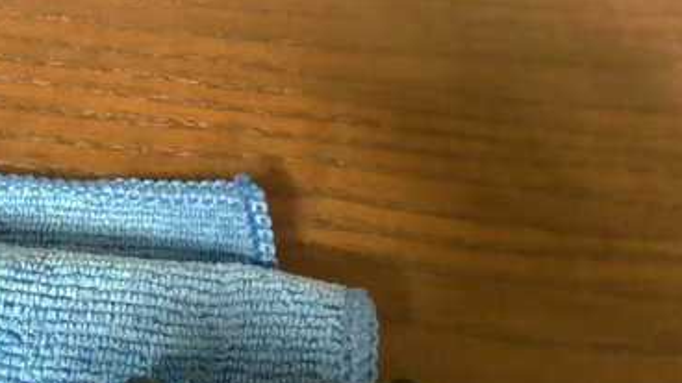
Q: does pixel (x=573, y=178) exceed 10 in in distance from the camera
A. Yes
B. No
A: B
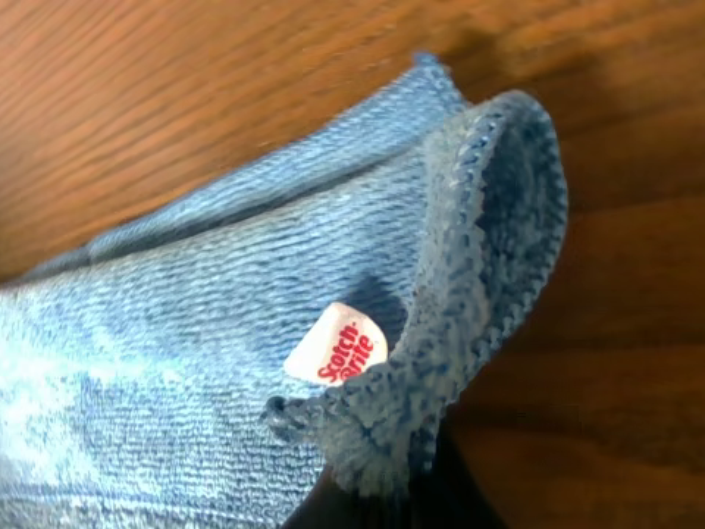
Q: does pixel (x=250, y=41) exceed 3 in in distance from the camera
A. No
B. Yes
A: B
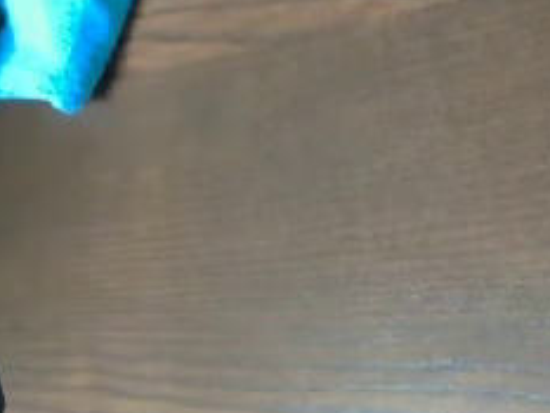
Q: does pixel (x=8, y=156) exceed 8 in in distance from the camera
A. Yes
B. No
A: A
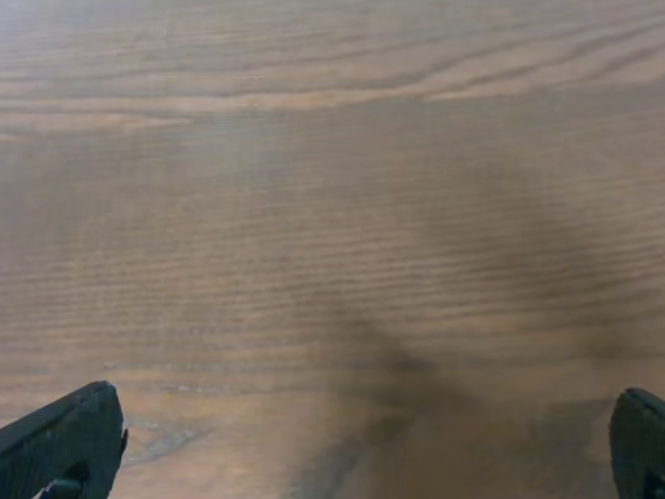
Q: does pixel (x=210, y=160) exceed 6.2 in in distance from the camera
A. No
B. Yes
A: B
